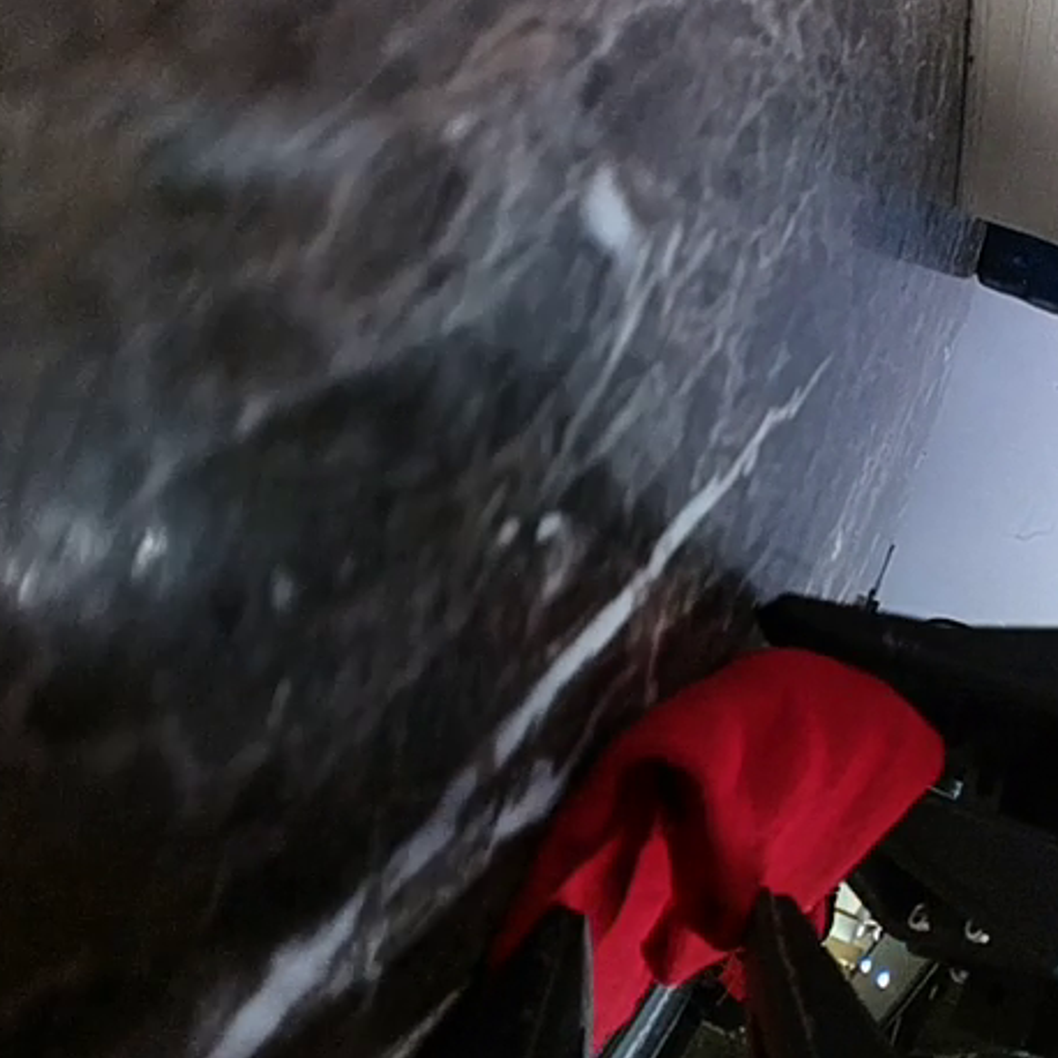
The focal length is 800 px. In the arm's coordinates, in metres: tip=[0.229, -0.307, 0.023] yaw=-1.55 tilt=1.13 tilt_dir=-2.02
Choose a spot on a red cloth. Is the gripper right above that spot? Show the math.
Red cloth: pixel (756, 784)
Going straight down, the gripper lands at: (637, 911)
Offset right in the picture ~ 0.019 m
Offset up in the picture ~ 0.010 m
Picture right, in the arm's axes = (cos(yaw), sin(yaw)) = (cos(-1.55), sin(-1.55)) = (0.021, -1.000)
Picture up, in the arm's axes = (-sin(yaw), cos(yaw)) = (1.000, 0.021)
Move = offset right * picture right + offset up * picture up = 0.019 * (0.021, -1.000) + 0.010 * (1.000, 0.021) = (0.010, -0.019) m
Target = tip + move = (0.229, -0.307) + (0.010, -0.019) = (0.239, -0.326) m
Length of the move = sqrt(0.010**2 + (-0.019)**2) = 0.021 m
Lined up (within 0.02 m)? 0.021 >= 0.02, so no
